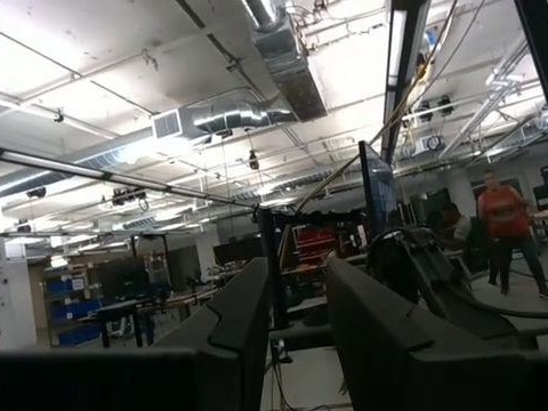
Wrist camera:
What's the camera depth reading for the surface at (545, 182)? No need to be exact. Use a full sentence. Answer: The distance from the camera to the surface at (545, 182) is 17 feet.
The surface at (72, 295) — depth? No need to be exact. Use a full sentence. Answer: Along the camera's viewing axis, the surface at (72, 295) is 17 feet out.
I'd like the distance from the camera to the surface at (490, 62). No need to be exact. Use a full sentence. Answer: The depth of the surface at (490, 62) is 14 feet.
